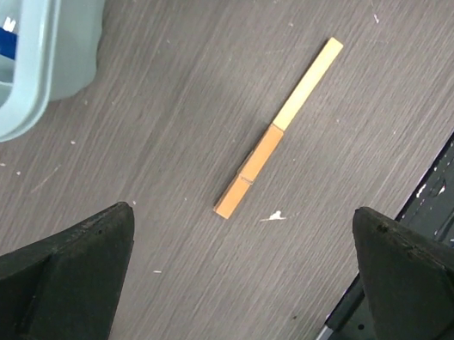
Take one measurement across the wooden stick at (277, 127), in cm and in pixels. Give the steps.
Actual size ≈ 17.5 cm
Opposite edges: (220, 215), (335, 40)
Apparent size = √((335 - 220)² + (215 - 40)²) = 209 px
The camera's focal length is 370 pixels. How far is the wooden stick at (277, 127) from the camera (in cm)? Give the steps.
Distance = focal length × actual size / apparent size = 370 × 17.5 / 209 = 31.0 cm
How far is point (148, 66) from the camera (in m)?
0.308
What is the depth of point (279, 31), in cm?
30.7
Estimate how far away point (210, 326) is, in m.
0.360
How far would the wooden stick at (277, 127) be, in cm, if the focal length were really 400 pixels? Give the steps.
Distance = focal length × actual size / apparent size = 400 × 17.5 / 209 = 33.5 cm
